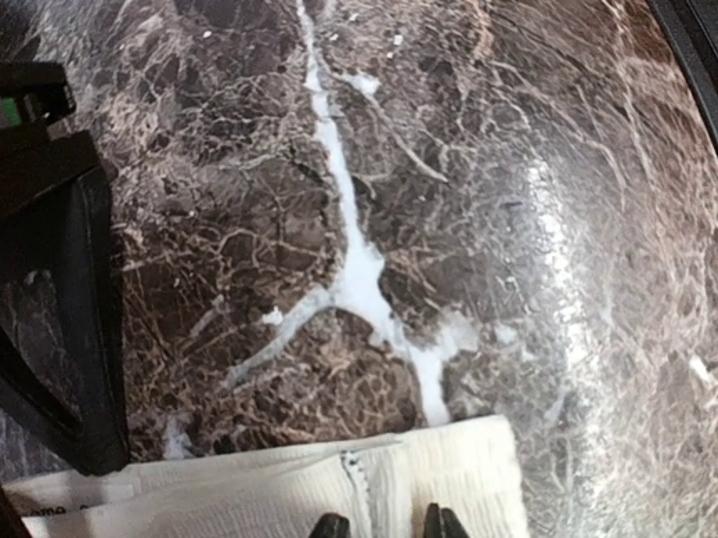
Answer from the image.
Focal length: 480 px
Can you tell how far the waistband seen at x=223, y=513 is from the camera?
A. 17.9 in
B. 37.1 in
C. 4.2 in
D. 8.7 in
C.
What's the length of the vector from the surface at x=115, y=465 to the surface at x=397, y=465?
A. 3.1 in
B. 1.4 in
A.
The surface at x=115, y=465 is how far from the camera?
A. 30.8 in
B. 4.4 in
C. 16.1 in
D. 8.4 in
B.
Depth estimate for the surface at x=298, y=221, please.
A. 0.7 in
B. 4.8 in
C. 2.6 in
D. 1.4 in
B.
